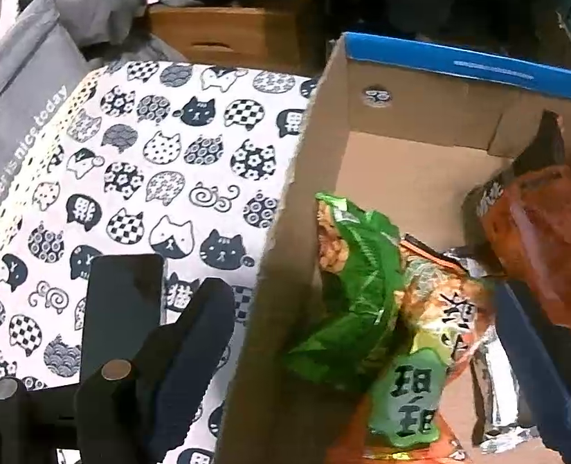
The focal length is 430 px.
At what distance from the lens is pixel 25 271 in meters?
0.353

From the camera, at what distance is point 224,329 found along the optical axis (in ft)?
0.363

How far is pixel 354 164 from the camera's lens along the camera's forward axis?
0.356 metres

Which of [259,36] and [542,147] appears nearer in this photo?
[542,147]

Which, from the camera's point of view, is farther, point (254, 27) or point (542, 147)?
point (254, 27)

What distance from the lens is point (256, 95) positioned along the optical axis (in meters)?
0.402

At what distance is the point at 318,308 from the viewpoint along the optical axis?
0.306m

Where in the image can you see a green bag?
(357, 293)

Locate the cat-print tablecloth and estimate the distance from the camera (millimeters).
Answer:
(142,160), 400 millimeters

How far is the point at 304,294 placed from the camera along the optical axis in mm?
284

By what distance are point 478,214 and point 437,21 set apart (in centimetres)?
33.9

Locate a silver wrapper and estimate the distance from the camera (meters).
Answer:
(503, 403), 0.234 meters

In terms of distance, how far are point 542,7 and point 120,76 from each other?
612mm

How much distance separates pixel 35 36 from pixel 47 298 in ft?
0.877

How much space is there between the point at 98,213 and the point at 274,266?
234mm

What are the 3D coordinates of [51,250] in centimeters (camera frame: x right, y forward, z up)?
(-22.5, 36.3, -2.5)

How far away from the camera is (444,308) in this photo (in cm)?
23.4

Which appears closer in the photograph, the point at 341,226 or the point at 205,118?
the point at 341,226

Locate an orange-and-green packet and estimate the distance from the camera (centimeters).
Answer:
[413,396], 21.6 centimeters

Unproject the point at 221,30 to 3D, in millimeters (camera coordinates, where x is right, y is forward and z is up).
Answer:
(-138, 765, 387)

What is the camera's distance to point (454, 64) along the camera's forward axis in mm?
265
